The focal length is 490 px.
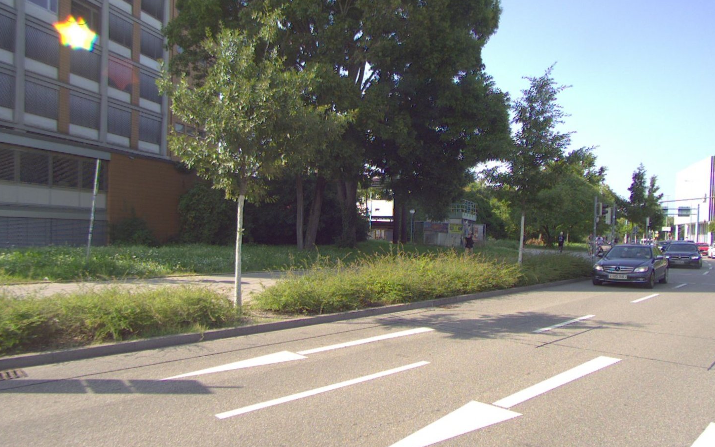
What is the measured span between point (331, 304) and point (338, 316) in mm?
437

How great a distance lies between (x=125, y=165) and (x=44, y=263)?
42.7ft

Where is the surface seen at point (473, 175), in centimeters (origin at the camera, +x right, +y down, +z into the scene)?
(624, -250, 2712)

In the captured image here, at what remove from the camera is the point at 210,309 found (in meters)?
7.69

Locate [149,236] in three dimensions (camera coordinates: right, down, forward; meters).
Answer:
(-10.21, 0.62, 23.39)

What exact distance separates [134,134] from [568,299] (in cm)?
3868

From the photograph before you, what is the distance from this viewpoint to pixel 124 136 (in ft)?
132

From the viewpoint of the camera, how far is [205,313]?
7.88 meters

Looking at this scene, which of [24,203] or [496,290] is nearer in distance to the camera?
[496,290]

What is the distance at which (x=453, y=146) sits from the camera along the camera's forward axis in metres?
22.5

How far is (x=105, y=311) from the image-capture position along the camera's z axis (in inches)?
251

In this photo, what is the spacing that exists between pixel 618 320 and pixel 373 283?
4923 mm

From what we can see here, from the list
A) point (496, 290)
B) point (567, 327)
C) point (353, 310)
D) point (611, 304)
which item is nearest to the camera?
point (567, 327)

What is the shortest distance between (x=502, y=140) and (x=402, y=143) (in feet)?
12.2

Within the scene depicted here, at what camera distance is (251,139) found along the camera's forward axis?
840 centimetres

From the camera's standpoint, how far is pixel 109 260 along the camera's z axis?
43.0 ft

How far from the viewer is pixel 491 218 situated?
5950 cm

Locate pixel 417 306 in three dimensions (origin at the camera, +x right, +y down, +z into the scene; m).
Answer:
(1.34, 1.79, 10.96)

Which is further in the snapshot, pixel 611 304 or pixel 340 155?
pixel 340 155

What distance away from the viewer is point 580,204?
50783 mm

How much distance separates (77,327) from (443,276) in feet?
28.5

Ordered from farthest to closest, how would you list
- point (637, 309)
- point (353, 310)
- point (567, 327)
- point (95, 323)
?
point (637, 309) > point (353, 310) > point (567, 327) > point (95, 323)
